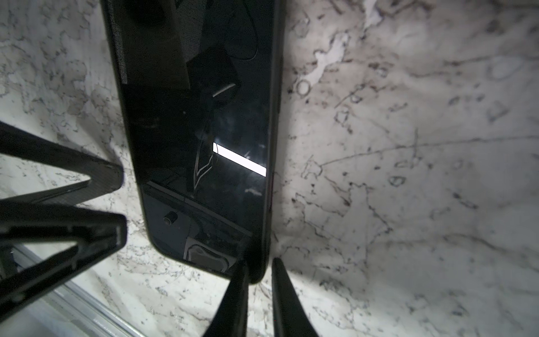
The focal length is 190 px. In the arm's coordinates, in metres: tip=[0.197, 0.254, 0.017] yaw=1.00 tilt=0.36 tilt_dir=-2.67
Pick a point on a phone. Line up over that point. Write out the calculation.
Phone: pixel (165, 57)
Spot straight below the gripper: (259, 269)
Gap right in the image ~ -0.039 m
Gap up in the image ~ 0.092 m
Image right, in the arm's axes = (cos(yaw), sin(yaw)) = (cos(1.00), sin(1.00)) = (0.540, 0.841)
Image up, in the arm's axes = (-sin(yaw), cos(yaw)) = (-0.841, 0.540)
Move = gap right * image right + gap up * image up = -0.039 * (0.540, 0.841) + 0.092 * (-0.841, 0.540) = (-0.098, 0.017) m
Goal = tip + move = (0.197, 0.254) + (-0.098, 0.017) = (0.099, 0.271) m
Length of the move = sqrt((-0.098)**2 + 0.017**2) = 0.099 m
Already lined up (within 0.02 m)? 0.099 >= 0.02, so no
